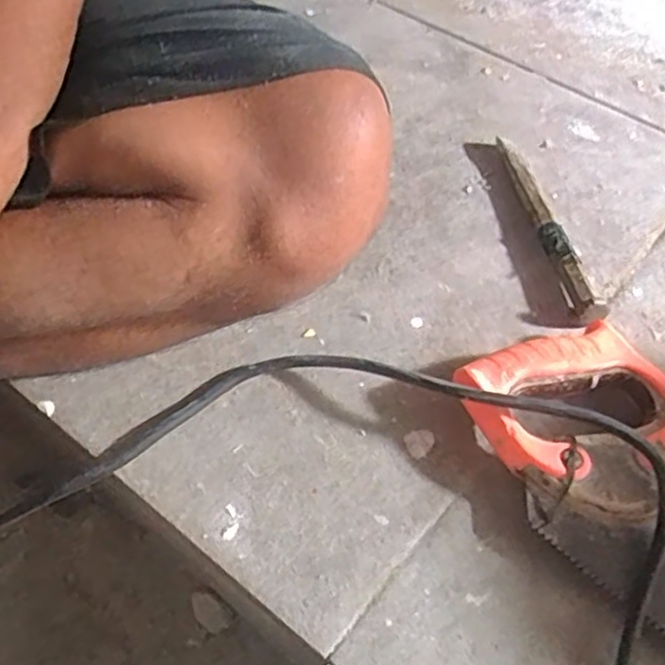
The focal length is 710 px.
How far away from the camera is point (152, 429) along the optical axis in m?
0.40

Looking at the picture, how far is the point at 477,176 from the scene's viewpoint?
22.00 inches

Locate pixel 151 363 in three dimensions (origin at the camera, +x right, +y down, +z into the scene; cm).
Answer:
(-11.1, 2.0, 43.5)

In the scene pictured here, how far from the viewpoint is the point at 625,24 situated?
2.324 ft

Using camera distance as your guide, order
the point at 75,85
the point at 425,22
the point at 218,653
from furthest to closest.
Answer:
the point at 425,22 > the point at 218,653 > the point at 75,85

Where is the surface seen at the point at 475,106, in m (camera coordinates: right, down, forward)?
(0.120, -0.187, 0.612)

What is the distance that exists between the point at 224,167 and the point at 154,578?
0.26m

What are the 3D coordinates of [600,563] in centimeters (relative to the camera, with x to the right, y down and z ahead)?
(13.8, 12.0, 35.9)

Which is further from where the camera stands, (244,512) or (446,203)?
(446,203)

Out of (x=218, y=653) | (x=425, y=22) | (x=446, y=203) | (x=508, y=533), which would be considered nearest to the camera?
(x=508, y=533)

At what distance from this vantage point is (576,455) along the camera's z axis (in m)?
0.38

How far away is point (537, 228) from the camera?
508 millimetres

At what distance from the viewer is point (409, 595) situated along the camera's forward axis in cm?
35.7

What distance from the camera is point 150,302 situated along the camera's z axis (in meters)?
0.37

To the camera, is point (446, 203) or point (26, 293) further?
point (446, 203)

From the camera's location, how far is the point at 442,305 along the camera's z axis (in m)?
0.48

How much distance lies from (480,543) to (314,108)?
23.9 centimetres

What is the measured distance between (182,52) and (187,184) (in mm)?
65

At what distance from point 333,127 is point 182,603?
29.8 centimetres

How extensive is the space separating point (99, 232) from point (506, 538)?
0.864 feet

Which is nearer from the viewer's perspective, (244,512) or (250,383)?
(244,512)

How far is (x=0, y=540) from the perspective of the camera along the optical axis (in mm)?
453

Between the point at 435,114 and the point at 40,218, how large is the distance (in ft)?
1.21
